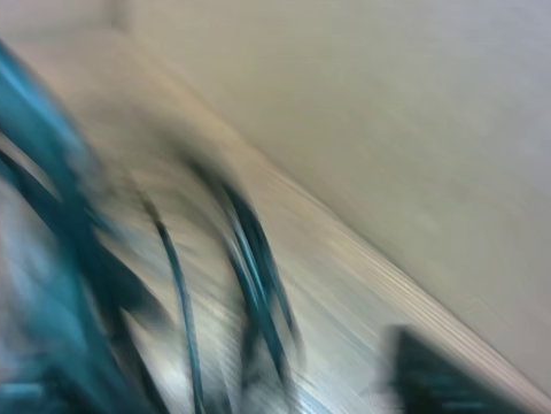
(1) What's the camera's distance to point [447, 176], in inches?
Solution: 20.5
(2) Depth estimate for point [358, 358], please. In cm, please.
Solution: 52.2
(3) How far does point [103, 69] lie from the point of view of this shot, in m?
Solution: 0.806
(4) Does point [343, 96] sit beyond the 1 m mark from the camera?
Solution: no
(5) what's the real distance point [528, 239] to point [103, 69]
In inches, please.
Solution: 33.3
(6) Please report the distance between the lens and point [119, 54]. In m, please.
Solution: 0.857
